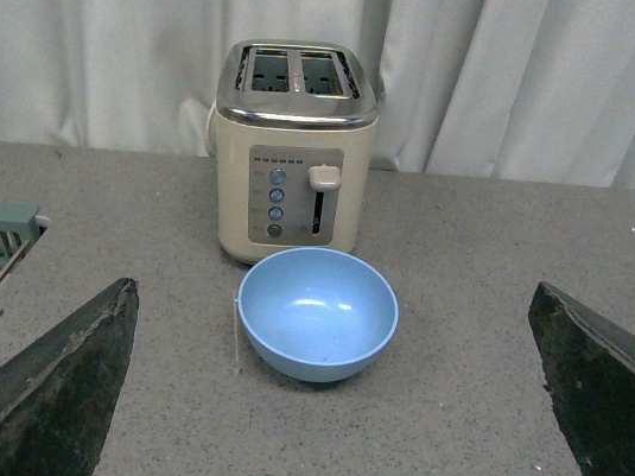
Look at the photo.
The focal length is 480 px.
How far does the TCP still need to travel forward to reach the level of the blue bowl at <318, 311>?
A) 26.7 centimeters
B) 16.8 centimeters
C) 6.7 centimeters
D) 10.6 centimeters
A
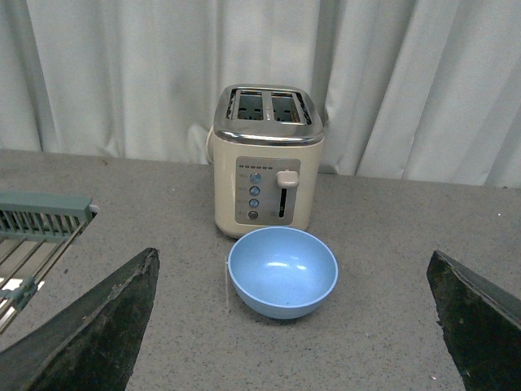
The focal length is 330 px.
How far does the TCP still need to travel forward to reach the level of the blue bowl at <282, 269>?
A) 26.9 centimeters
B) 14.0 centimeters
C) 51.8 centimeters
A
